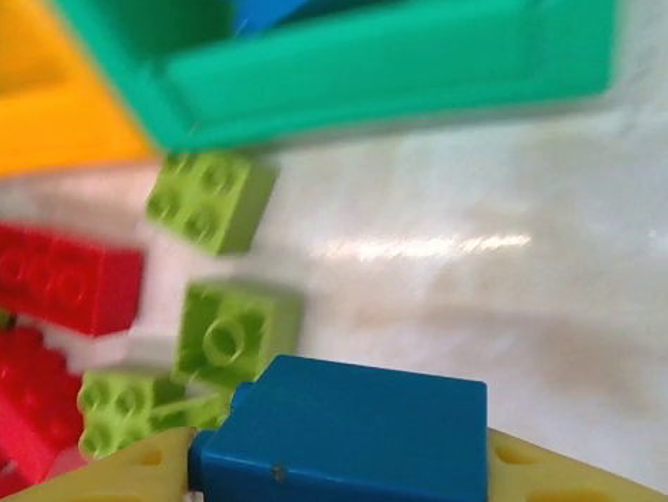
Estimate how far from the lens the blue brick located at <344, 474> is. approx. 6.7 centimetres
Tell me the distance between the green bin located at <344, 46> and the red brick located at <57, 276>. approx. 13.7 centimetres
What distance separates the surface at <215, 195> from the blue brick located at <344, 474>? approx. 12.0 centimetres
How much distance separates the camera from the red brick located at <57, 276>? approx. 19.9 centimetres
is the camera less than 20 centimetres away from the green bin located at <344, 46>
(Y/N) Y
